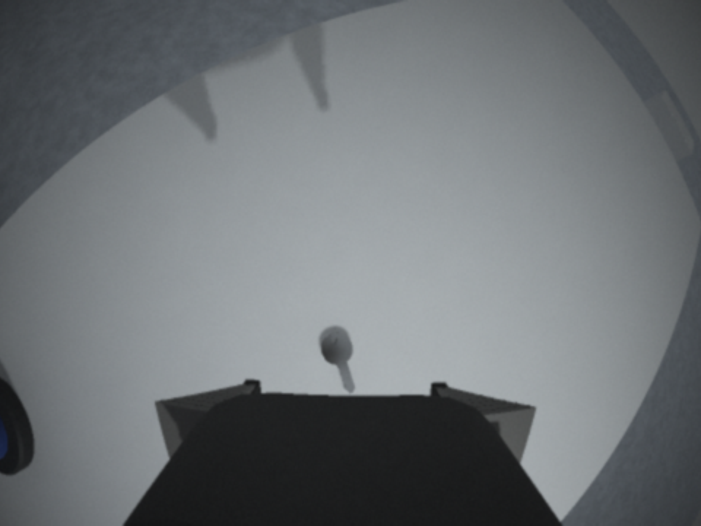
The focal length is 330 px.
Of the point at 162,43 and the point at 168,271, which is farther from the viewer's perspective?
the point at 162,43

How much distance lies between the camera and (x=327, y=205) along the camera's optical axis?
243mm

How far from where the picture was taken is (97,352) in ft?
0.617

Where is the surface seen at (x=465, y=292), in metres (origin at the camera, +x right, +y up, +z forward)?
(0.093, -0.024, 0.255)

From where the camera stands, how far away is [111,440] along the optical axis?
0.585ft

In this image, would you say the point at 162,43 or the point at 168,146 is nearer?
the point at 168,146

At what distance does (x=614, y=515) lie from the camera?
103.3 centimetres

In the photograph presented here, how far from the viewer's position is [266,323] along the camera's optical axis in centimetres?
22.0

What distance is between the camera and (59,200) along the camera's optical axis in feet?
0.641

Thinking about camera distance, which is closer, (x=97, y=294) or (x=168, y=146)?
(x=97, y=294)

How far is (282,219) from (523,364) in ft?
0.785

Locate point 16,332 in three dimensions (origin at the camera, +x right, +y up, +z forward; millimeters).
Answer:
(-279, -58, 170)

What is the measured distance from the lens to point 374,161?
257 mm

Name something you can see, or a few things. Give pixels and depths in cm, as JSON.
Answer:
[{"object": "key", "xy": [339, 357], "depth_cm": 22.4}]

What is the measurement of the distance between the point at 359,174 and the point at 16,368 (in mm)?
340

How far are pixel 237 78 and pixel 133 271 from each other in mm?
181

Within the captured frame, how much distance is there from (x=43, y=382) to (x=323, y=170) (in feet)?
0.957

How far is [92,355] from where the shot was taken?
187mm
